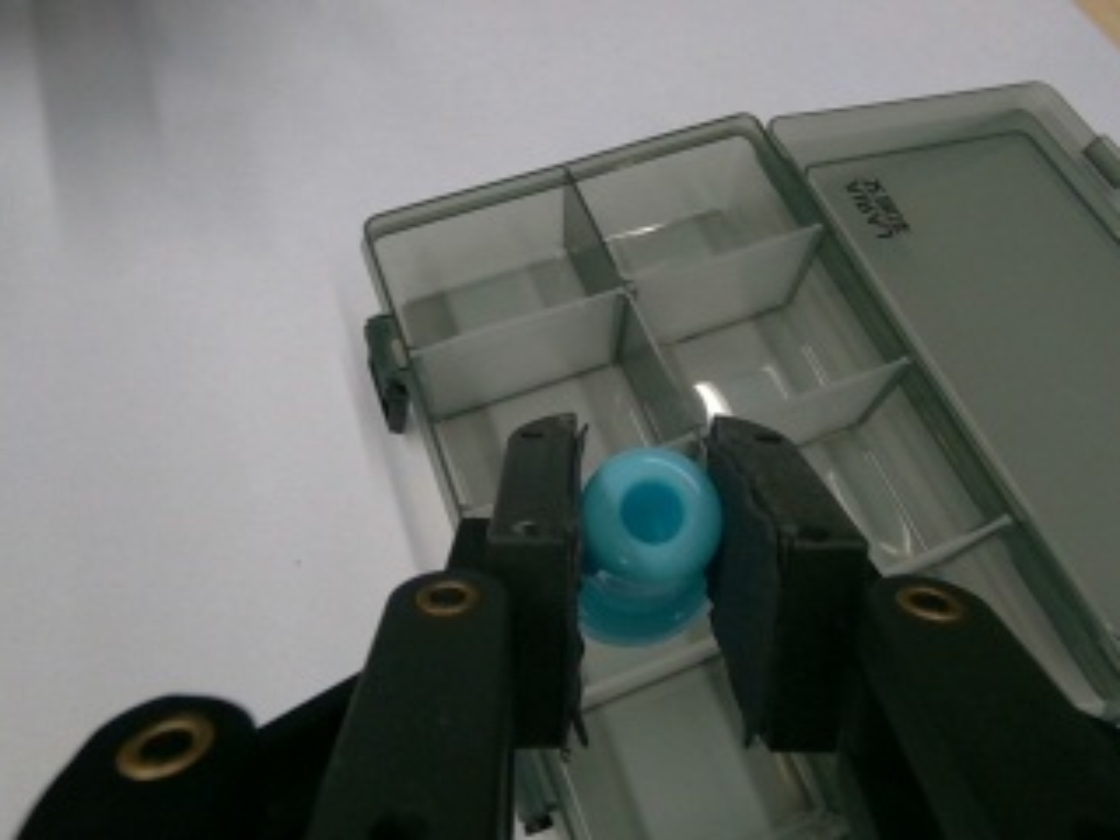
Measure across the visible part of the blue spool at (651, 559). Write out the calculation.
Physical span ≈ 2.5 cm
Edge pixels: (651, 449), (651, 642)
Apparent span = 642 - 449 = 193 px
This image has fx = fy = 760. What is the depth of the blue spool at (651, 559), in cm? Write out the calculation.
Depth = focal length × physical span / apparent span = 760 × 2.5 / 193 = 9.8 cm
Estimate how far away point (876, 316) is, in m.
0.22
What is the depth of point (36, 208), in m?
0.28
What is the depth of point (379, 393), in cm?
23.6
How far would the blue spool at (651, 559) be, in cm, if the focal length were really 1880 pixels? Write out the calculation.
Depth = focal length × physical span / apparent span = 1880 × 2.5 / 193 = 24.4 cm
